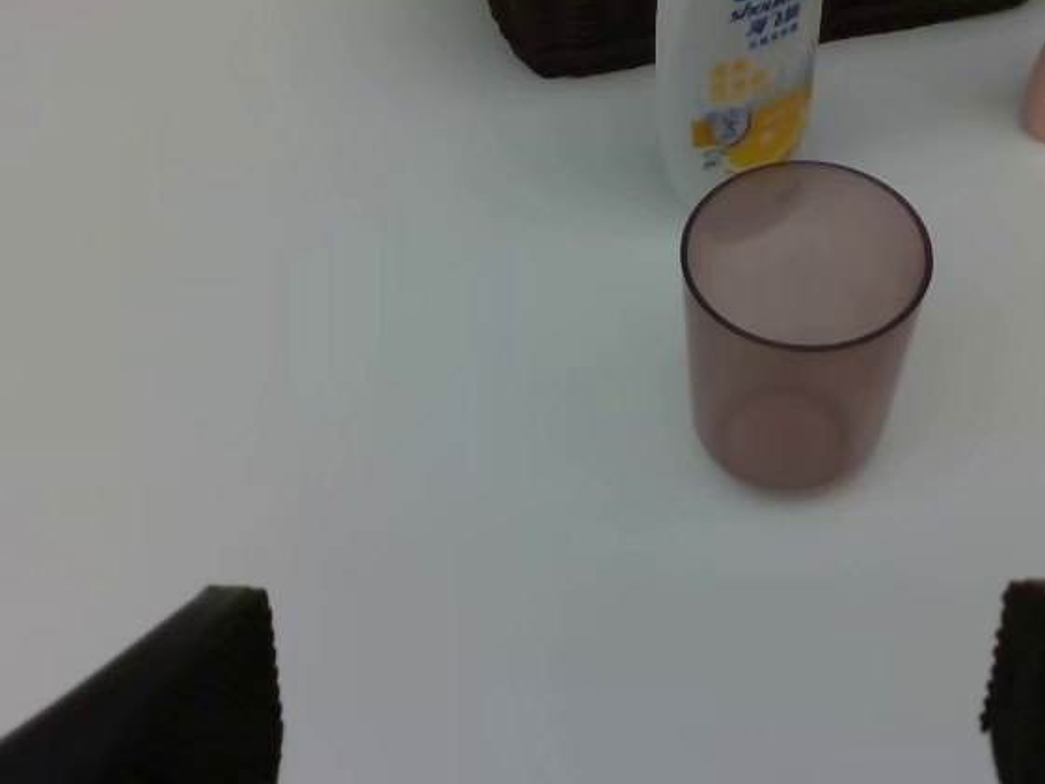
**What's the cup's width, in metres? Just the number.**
0.067

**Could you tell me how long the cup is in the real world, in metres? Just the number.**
0.110

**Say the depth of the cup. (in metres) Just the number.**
0.368

